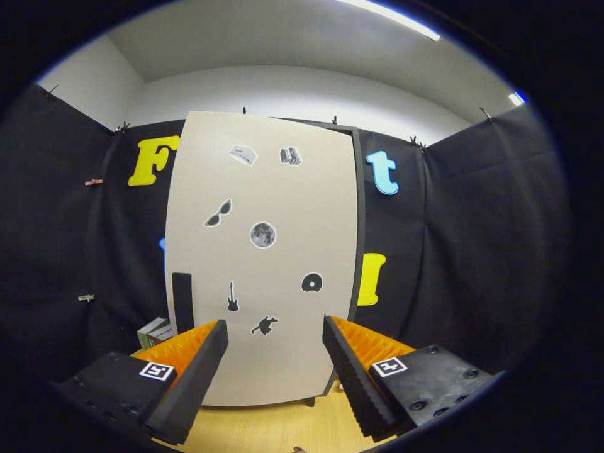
Comparing pixel (165, 313) and pixel (387, 296), the smaller distance from the camera belongs to pixel (165, 313).
Pixel (429, 201) has a depth from the camera of 101.9 cm.
From pixel (165, 352) to pixel (374, 151) it is 120.8 cm.
Of pixel (165, 352) and pixel (429, 169), the camera is closer to pixel (165, 352).
Pixel (372, 175) sits 99.2 cm from the camera.
In camera coordinates, pixel (374, 151) has a depth of 102.9 cm.
